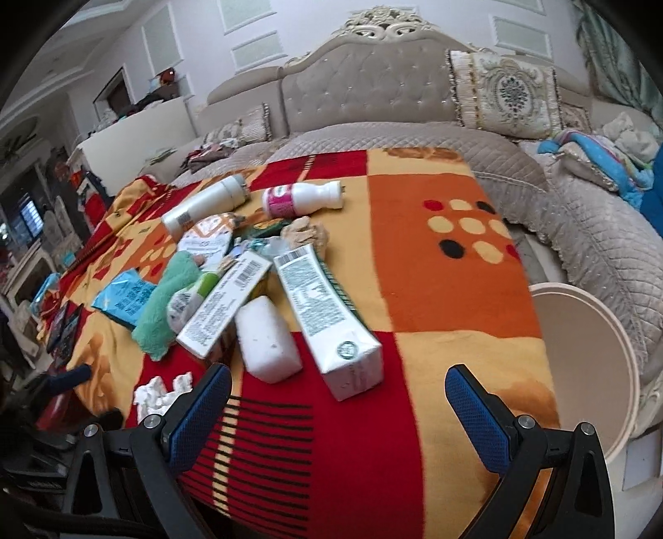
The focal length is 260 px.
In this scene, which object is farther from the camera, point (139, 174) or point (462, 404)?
point (139, 174)

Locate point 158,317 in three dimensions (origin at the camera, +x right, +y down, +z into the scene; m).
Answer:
(-0.176, 0.023, 0.211)

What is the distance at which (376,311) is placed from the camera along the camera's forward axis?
21.3 centimetres

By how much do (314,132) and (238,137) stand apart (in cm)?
60.1

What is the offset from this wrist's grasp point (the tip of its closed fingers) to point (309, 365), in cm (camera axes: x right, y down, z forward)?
(-2.0, 1.8, 6.1)

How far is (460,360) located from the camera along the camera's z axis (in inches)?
6.51

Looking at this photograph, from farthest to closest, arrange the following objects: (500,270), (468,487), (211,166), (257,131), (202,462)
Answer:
(257,131) > (211,166) > (500,270) > (202,462) > (468,487)

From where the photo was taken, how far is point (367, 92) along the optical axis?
115.3 centimetres

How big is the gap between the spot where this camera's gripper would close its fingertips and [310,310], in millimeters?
45

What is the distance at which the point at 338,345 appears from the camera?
0.459 ft

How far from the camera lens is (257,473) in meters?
0.137

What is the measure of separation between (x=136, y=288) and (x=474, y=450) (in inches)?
14.51

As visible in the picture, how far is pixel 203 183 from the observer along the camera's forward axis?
0.653 m

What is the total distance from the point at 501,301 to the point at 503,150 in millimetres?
1036

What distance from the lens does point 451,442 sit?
0.424 ft

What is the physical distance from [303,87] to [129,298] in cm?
168.7

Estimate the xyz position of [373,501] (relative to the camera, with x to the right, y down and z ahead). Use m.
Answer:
(0.024, 0.123, 0.115)

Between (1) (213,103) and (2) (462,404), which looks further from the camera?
(1) (213,103)

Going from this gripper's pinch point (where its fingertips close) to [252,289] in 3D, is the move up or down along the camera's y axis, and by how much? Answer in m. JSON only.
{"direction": "up", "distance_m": 0.041}

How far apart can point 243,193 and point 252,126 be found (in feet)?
4.816

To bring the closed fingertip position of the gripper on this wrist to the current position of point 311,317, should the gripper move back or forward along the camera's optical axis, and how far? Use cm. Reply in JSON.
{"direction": "forward", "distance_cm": 2.9}

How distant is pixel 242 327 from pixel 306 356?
0.055 metres

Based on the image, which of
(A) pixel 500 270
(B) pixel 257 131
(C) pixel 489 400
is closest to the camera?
(C) pixel 489 400

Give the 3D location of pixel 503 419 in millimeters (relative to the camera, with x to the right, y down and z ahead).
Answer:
(58, 43, 66)

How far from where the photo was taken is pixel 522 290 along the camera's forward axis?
0.196 m

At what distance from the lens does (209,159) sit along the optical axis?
4.163ft

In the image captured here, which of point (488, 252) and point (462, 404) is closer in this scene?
point (462, 404)
